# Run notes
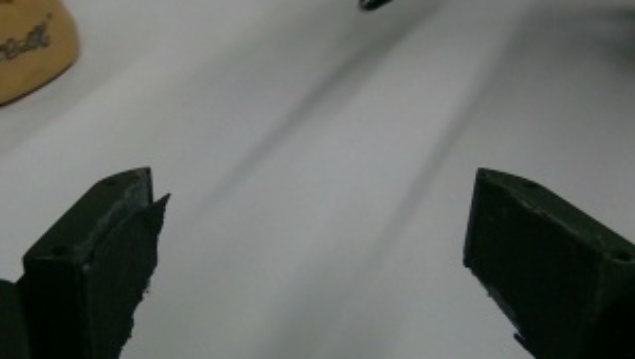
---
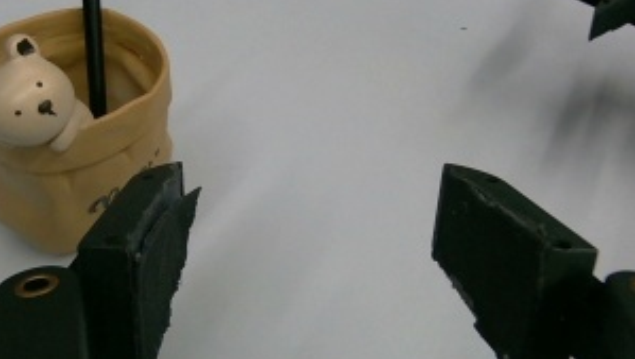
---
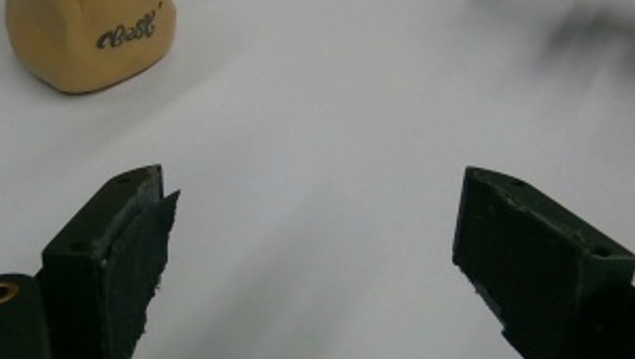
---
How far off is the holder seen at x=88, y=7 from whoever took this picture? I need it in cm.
18.9 centimetres.
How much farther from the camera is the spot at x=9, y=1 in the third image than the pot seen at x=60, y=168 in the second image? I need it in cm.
3.8 centimetres.
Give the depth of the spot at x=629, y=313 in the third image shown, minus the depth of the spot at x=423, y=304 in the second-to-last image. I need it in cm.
-16.6 centimetres.
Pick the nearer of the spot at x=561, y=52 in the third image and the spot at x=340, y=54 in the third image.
The spot at x=340, y=54 in the third image.
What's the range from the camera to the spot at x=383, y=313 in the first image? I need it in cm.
20.2 centimetres.
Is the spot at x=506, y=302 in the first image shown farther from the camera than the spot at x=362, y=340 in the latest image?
No.
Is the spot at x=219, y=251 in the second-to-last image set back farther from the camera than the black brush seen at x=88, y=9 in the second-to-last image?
Yes.
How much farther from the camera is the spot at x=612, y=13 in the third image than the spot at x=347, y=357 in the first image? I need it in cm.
22.0 centimetres.
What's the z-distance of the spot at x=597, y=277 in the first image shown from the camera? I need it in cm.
7.2 centimetres.
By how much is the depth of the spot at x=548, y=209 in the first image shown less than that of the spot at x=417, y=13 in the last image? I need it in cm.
25.8 centimetres.
